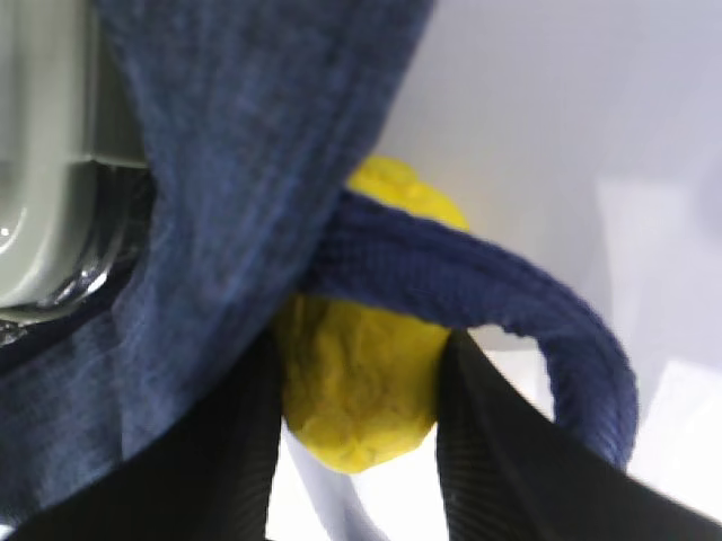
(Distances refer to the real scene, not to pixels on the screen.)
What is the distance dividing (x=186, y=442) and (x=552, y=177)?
0.097m

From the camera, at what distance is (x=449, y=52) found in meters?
0.136

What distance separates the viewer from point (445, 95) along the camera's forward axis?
138 millimetres

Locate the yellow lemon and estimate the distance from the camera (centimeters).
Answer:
[361,384], 10.5 centimeters

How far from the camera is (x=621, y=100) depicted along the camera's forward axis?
0.396 ft

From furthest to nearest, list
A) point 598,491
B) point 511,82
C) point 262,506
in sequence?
1. point 511,82
2. point 262,506
3. point 598,491

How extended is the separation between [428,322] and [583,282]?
0.046 m

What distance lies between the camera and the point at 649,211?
0.121 metres

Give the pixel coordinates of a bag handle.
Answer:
[485, 298]

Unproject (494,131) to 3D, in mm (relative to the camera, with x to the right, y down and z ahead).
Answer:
(32, -29, 134)

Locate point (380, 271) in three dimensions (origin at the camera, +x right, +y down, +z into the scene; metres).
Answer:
(0.003, 0.004, 0.105)

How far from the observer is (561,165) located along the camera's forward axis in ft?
0.421

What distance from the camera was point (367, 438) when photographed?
108mm

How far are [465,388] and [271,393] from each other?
0.032 meters

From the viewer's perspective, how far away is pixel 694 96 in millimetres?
114

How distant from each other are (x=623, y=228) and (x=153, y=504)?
10.7 cm

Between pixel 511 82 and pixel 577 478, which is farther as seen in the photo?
pixel 511 82

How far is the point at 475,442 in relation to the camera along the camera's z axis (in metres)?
0.081

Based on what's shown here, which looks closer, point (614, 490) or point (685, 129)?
point (614, 490)
